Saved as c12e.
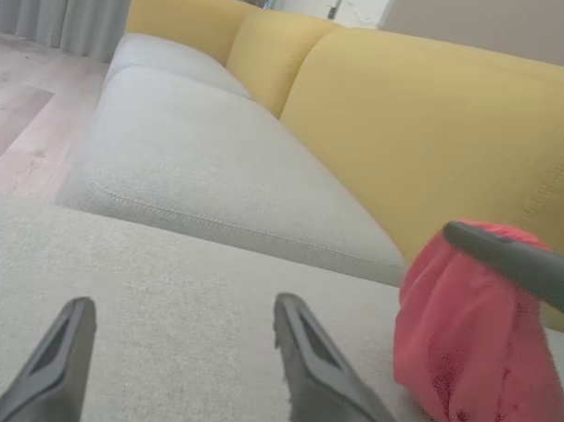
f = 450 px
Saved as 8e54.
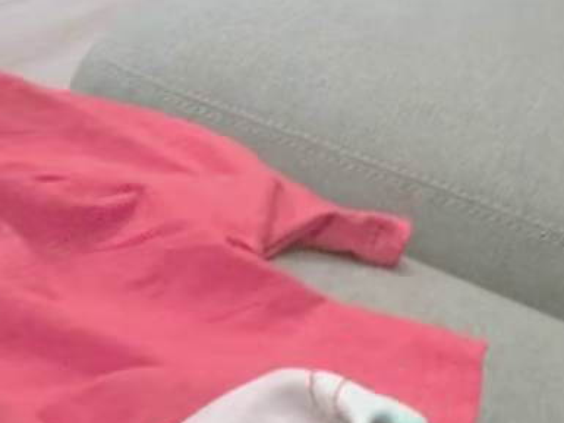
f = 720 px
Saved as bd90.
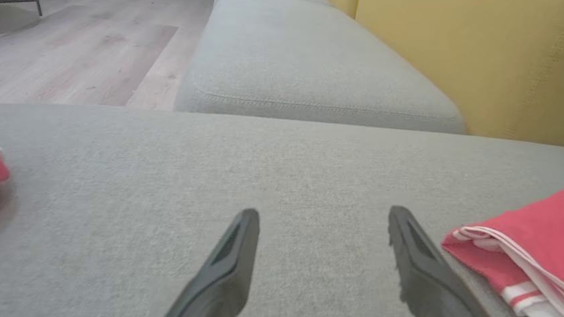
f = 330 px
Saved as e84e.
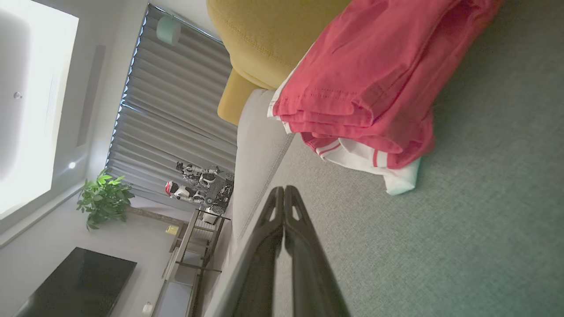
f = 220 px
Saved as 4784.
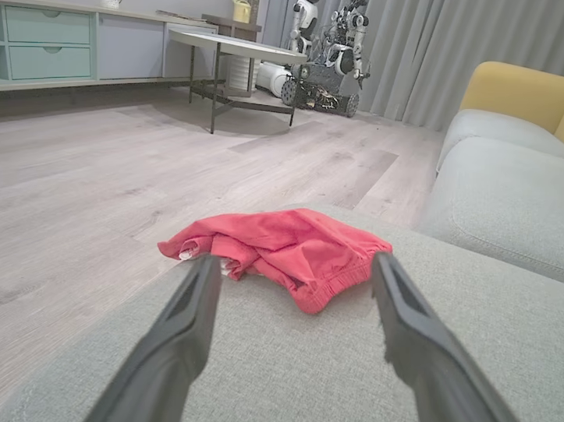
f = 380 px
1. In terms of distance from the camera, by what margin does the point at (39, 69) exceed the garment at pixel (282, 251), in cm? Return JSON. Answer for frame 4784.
{"result_cm": 141.4}
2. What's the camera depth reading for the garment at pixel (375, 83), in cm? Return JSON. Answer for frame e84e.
{"result_cm": 13.6}
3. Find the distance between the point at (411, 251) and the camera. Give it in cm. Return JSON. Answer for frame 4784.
{"result_cm": 46.5}
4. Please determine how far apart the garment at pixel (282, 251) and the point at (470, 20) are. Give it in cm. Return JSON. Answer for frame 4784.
{"result_cm": 376.3}
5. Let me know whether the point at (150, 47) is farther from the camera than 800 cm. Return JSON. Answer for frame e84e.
{"result": false}
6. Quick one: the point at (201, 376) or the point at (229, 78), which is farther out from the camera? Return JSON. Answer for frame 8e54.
{"result": "point at (229, 78)"}
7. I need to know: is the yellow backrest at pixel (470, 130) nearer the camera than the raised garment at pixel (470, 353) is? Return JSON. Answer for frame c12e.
{"result": false}
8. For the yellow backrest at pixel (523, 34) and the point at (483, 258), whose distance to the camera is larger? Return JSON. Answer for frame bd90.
{"result": "yellow backrest at pixel (523, 34)"}
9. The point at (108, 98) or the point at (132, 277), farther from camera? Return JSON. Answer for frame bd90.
{"result": "point at (108, 98)"}
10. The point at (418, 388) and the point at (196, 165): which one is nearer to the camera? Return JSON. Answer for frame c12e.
{"result": "point at (418, 388)"}
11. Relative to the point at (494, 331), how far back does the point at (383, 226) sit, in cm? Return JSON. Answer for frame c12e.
{"result_cm": 65.1}
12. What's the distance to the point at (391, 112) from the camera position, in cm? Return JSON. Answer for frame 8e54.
{"result_cm": 47.4}
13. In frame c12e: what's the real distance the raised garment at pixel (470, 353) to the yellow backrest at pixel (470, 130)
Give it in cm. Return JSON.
{"result_cm": 59.8}
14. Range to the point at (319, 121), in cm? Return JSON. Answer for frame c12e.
{"result_cm": 137.2}
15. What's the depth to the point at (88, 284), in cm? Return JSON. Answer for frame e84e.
{"result_cm": 225.7}
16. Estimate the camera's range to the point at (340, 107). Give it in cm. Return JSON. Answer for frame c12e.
{"result_cm": 129.3}
